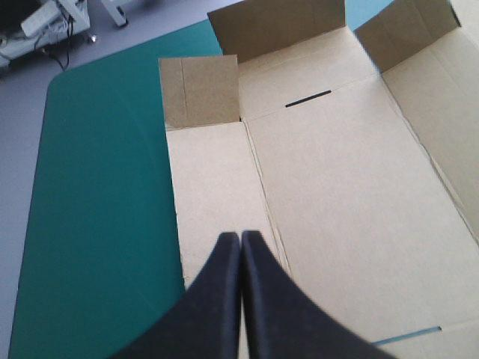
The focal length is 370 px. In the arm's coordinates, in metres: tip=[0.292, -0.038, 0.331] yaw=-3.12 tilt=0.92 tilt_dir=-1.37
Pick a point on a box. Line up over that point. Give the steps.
Box: at (348, 160)
Where the gripper would land: (307, 336)
Error right in the image ≈ 0.067 m
Error up in the image ≈ 0.176 m
Image right, in the arm's axes = (cos(yaw), sin(yaw)) = (cos(-3.12), sin(-3.12)) = (-1.000, -0.022)
Image up, in the arm's axes = (-sin(yaw), cos(yaw)) = (0.022, -1.000)
Move = error right · image right + error up · image up = 0.067 · (-1.000, -0.022) + 0.176 · (0.022, -1.000) = (-0.063, -0.177) m
Goal = tip + move = (0.292, -0.038) + (-0.063, -0.177) = (0.229, -0.215) m
Length of the move = √((-0.063)² + (-0.177)²) = 0.188 m
Lined up before the move (within 0.02 m)? 0.188 ≥ 0.02, so no
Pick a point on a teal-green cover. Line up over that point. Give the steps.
Teal-green cover: at (100, 277)
Where the gripper would land: (307, 336)
Error right in the image ≈ -0.226 m
Error up in the image ≈ 0.074 m
Image right, in the arm's axes = (cos(yaw), sin(yaw)) = (cos(-3.12), sin(-3.12)) = (-1.000, -0.022)
Image up, in the arm's axes = (-sin(yaw), cos(yaw)) = (0.022, -1.000)
Move = error right · image right + error up · image up = -0.226 · (-1.000, -0.022) + 0.074 · (0.022, -1.000) = (0.228, -0.069) m
Goal = tip + move = (0.292, -0.038) + (0.228, -0.069) = (0.520, -0.107) m
Length of the move = √(0.228² + (-0.069)²) = 0.238 m
Lined up before the move (within 0.02 m)? 0.238 ≥ 0.02, so no
